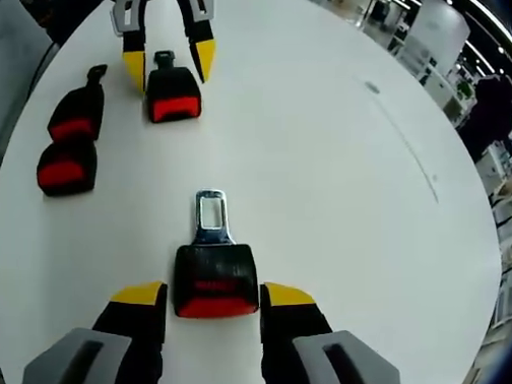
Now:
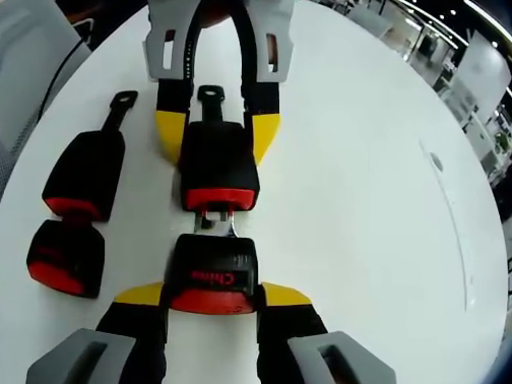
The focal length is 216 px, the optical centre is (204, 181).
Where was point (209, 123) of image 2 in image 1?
[164, 70]
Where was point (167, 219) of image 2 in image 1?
[141, 130]
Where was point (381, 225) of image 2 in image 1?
[314, 122]
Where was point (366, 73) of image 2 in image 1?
[299, 30]
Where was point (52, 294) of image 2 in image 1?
[54, 205]
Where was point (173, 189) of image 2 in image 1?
[143, 113]
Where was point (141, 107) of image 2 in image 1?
[112, 73]
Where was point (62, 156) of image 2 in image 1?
[59, 104]
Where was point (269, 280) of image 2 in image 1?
[223, 155]
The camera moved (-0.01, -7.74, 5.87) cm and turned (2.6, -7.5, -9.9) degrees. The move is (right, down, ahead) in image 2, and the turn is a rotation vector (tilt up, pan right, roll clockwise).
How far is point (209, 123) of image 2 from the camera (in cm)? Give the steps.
Match in image 1: (164, 70)
Lens distortion: too large to triangulate
Estimated depth ≈ 17.3 cm
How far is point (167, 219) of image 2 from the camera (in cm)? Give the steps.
Match in image 1: (141, 130)
Lens distortion: small
Without the rotation = (141, 130) rotated by (-2.6, 7.5, 9.9) degrees = (179, 134)
Disparity in y = 134 - 219 = -85 px
Pixels from centre = 134 - 181 = -47 px
Depth = (focal length * move down - pixels from centre * move ahead) / disparity = (216 * (-7.74) - (-47) * 5.87) / (-85) = (-1671.84 - (-275.89)) / (-85) = -1395.95 / (-85) = 16.4 cm
